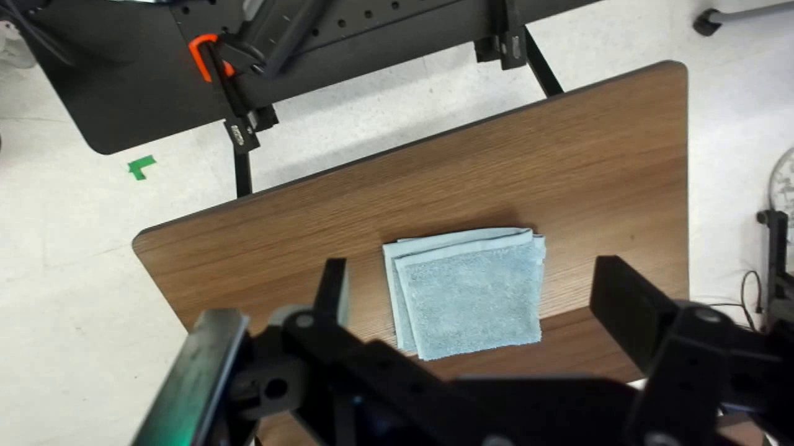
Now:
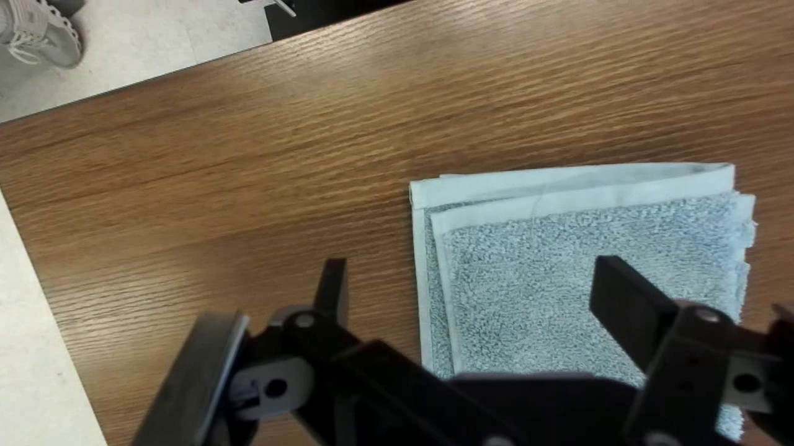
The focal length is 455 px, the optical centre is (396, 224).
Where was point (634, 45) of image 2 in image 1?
[488, 172]
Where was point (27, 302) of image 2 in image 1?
[30, 277]
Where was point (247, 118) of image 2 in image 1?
[290, 219]
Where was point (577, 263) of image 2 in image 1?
[467, 274]
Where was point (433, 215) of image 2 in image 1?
[396, 260]
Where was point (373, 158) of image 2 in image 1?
[361, 232]
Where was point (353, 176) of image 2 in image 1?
[351, 241]
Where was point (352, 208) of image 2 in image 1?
[352, 256]
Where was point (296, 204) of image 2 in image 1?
[321, 257]
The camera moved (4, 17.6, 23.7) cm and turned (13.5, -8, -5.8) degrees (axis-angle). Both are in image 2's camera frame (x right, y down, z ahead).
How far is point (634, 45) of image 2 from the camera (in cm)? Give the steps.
Same point in image 1: (488, 172)
Lens distortion: small
With the camera's turn undone = (488, 172) rotated by (-13.5, 8, 5.8) degrees = (557, 293)
Shift in y = 293 - 45 = 248 px
Pixels from centre = 293 - 224 = 69 px
Depth = (focal length * move down - pixels from centre * move ahead) / shift = (455 * 17.6 - 69 * 23.7) / 248 = (8008 - 1635.3) / 248 = 6372.7 / 248 = 25.7 cm
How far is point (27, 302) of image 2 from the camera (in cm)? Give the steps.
Same point in image 1: (30, 277)
Lens distortion: small
With the camera's turn undone = (30, 277) rotated by (-13.5, 8, 5.8) degrees = (103, 347)
Shift in x = 103 - 27 = 76 px
Pixels from centre = 103 - 396 = -293 px
Depth = (focal length * move right - pixels from centre * move ahead) / shift = (455 * 4 - (-293) * 23.7) / 76 = (1820 - (-6944.1)) / 76 = 8764.1 / 76 = 115.3 cm
